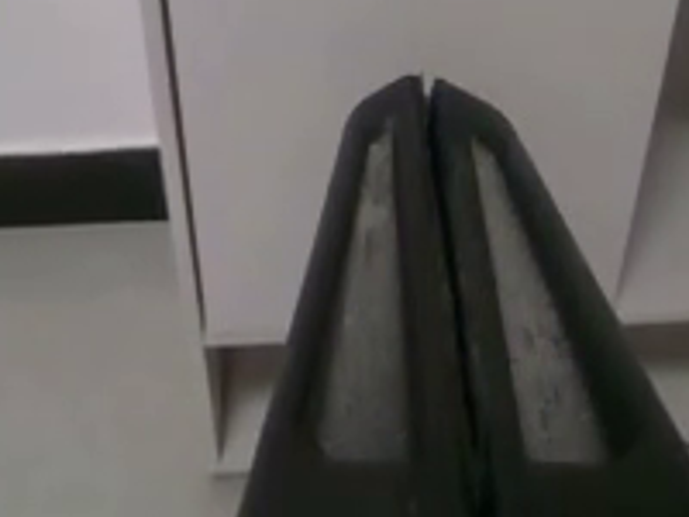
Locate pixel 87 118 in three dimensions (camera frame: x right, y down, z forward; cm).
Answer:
(-20.3, -11.1, 88.9)

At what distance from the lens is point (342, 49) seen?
21.19 inches

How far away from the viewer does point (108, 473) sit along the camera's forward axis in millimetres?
791

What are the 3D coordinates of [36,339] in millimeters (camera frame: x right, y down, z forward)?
(-235, 60, 867)

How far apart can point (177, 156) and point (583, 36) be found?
210mm

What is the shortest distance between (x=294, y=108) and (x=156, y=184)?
0.383 metres

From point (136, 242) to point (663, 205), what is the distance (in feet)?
1.366

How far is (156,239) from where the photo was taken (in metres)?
0.930

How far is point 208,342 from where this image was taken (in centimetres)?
67.3

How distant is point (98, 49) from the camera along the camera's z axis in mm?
847

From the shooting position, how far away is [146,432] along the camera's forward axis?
2.663 feet

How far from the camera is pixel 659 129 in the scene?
819mm

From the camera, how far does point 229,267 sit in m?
0.630

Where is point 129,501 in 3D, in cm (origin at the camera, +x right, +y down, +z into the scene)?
(-14.5, 16.1, 77.6)

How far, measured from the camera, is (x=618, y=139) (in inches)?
23.71
